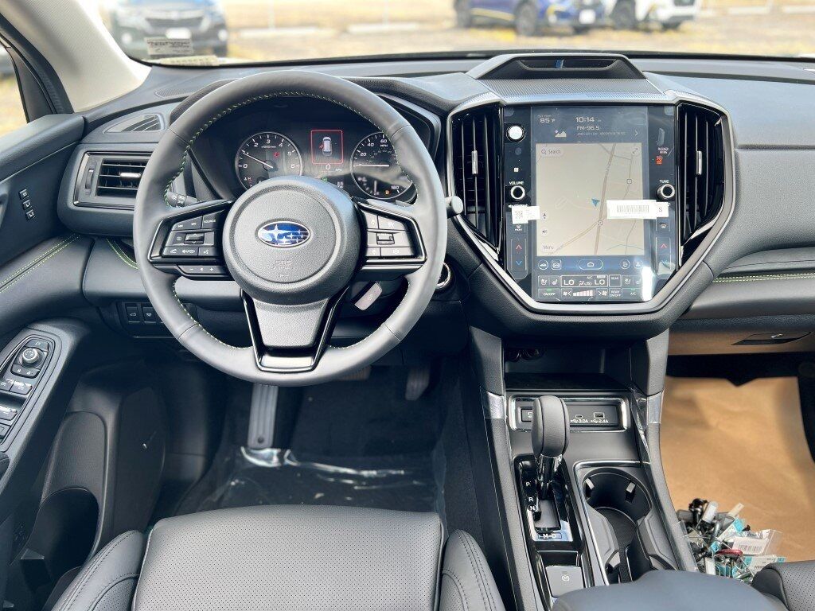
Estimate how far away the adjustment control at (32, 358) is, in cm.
75.0
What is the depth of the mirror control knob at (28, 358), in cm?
75.0
